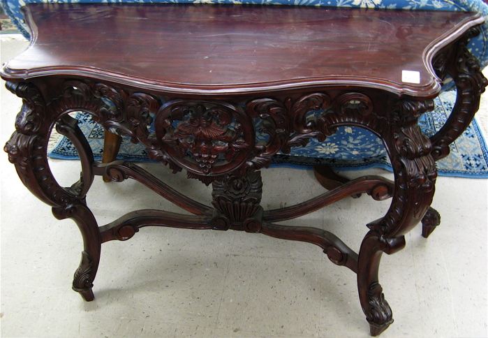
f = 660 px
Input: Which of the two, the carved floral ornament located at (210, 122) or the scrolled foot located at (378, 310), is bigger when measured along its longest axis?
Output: the carved floral ornament
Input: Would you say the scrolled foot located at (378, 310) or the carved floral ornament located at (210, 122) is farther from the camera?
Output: the scrolled foot
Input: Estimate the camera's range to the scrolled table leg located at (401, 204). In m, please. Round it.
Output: 1.7 m
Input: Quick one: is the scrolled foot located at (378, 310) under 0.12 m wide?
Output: yes
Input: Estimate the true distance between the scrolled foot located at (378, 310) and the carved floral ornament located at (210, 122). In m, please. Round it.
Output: 0.8 m
